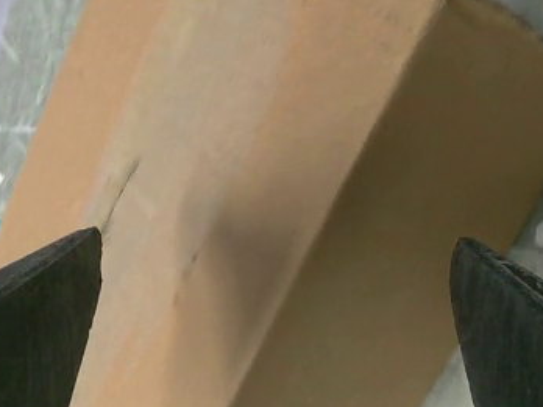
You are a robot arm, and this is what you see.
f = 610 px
(1) The distance from the gripper fingertips to the box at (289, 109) is what? No need to be exact. Reply in plain English.
Solution: Distance is 4 cm.
